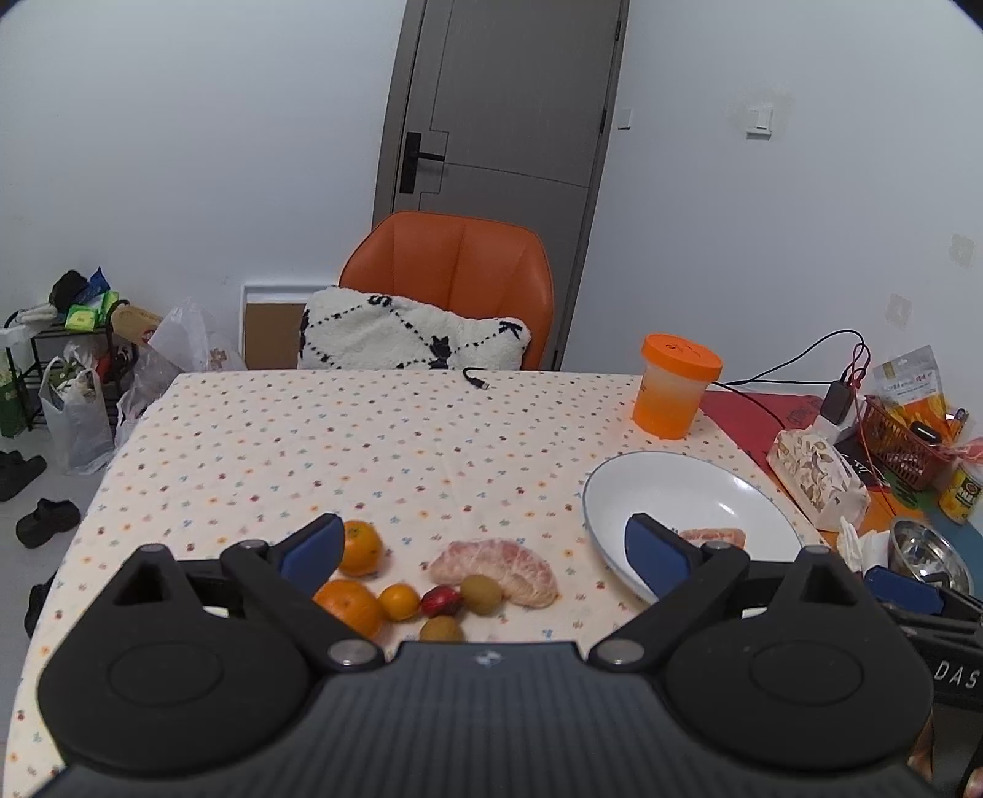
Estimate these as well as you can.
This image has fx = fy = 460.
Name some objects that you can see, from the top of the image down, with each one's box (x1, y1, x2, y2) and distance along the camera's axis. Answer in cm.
orange leather chair: [339, 211, 554, 370]; 98.9 cm
orange plastic container: [632, 334, 723, 439]; 48.2 cm
white plate: [583, 451, 801, 602]; 40.6 cm
orange fruit: [339, 521, 384, 576]; 28.1 cm
green-brown fruit: [459, 575, 503, 616]; 27.4 cm
orange fruit: [313, 579, 384, 639]; 23.4 cm
orange fruit: [378, 583, 420, 622]; 25.9 cm
red date: [420, 585, 463, 618]; 26.2 cm
green-brown fruit: [418, 616, 465, 642]; 24.4 cm

